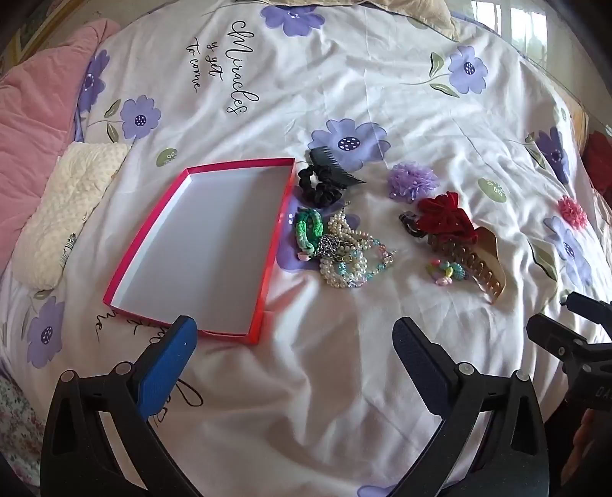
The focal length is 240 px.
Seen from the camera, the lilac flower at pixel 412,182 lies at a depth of 30 cm.
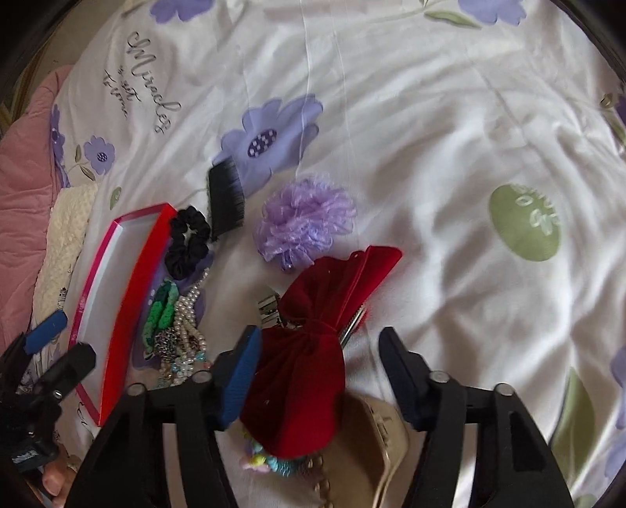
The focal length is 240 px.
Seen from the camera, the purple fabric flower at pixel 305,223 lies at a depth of 15 cm.
